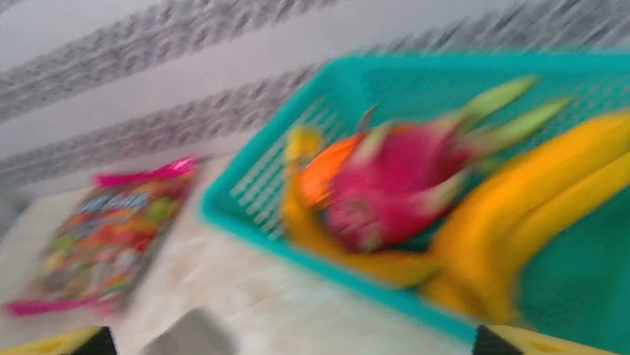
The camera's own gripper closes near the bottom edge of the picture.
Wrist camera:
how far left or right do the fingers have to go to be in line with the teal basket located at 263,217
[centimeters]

3 cm left

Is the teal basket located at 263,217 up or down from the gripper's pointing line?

Down

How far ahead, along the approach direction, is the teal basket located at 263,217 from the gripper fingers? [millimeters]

Around 316 mm

